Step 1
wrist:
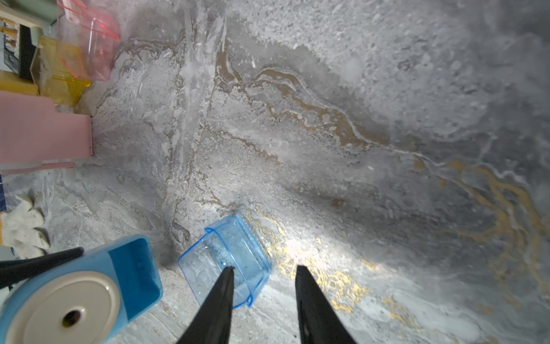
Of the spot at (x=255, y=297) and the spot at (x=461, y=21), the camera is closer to the spot at (x=461, y=21).
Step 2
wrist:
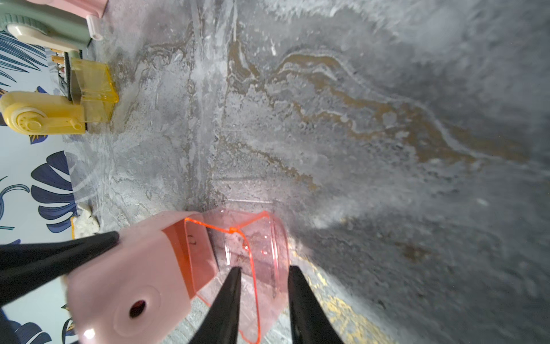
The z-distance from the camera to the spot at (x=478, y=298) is 0.067 m.
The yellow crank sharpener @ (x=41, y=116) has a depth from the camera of 0.277 m.
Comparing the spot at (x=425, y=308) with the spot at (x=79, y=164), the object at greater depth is the spot at (x=79, y=164).
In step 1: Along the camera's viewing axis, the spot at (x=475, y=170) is 0.094 m out.
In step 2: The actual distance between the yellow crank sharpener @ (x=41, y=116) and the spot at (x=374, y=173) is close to 0.424 m.
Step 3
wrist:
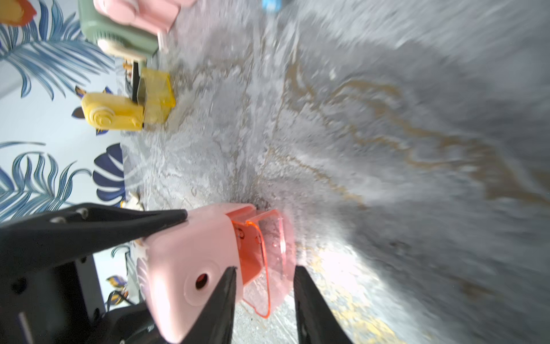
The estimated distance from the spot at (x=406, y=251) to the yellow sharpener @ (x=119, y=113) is 0.426 m.
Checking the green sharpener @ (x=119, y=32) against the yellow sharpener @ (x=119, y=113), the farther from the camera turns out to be the yellow sharpener.
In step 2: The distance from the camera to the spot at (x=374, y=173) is 0.081 m.
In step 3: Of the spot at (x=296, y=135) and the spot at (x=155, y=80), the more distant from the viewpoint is the spot at (x=155, y=80).
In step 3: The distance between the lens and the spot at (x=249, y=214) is 0.148 m.
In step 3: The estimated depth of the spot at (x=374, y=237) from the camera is 0.098 m.
